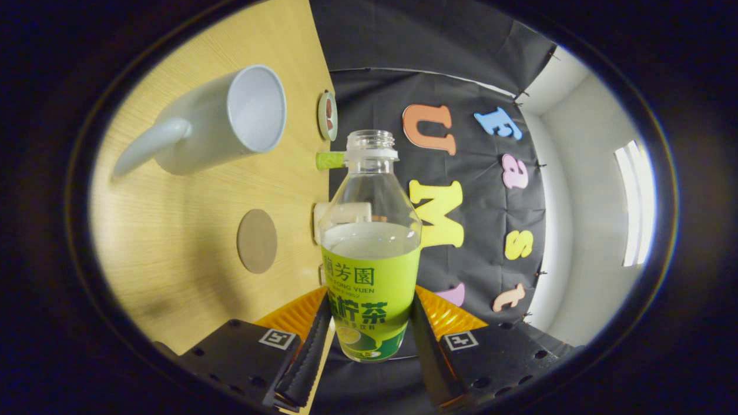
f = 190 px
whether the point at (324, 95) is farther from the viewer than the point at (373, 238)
yep

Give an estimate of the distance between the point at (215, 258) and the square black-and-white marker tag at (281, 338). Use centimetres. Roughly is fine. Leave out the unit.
17

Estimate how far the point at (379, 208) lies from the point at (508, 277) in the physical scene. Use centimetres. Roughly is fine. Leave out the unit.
121

